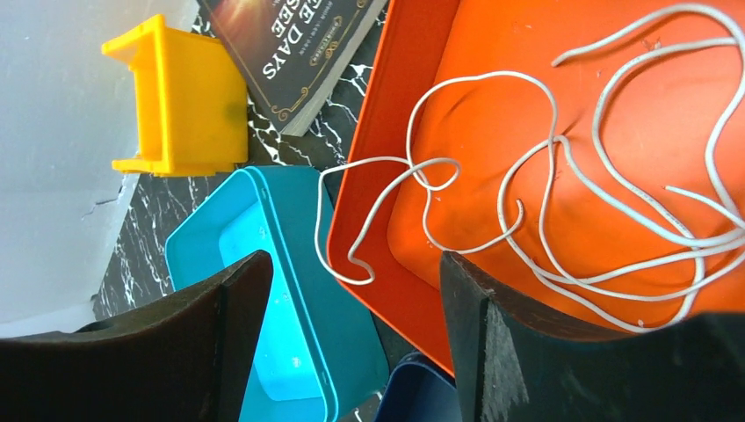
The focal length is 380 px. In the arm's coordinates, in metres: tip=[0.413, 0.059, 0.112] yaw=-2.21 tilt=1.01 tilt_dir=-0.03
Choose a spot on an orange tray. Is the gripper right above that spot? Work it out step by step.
Orange tray: at (466, 37)
Where the gripper would land: (468, 231)
Offset right in the picture ≈ -0.001 m
Offset up in the picture ≈ 0.107 m
Picture right, in the arm's axes = (cos(yaw), sin(yaw)) = (cos(-2.21), sin(-2.21)) = (-0.597, -0.803)
Picture up, in the arm's axes = (-sin(yaw), cos(yaw)) = (0.803, -0.597)
Move = offset right × picture right + offset up × picture up = -0.001 × (-0.597, -0.803) + 0.107 × (0.803, -0.597) = (0.087, -0.063) m
Target = tip + move = (0.413, 0.059) + (0.087, -0.063) = (0.500, -0.004) m
Length of the move = √(0.087² + (-0.063)²) = 0.107 m
Lined up (within 0.02 m)? 0.107 ≥ 0.02, so no
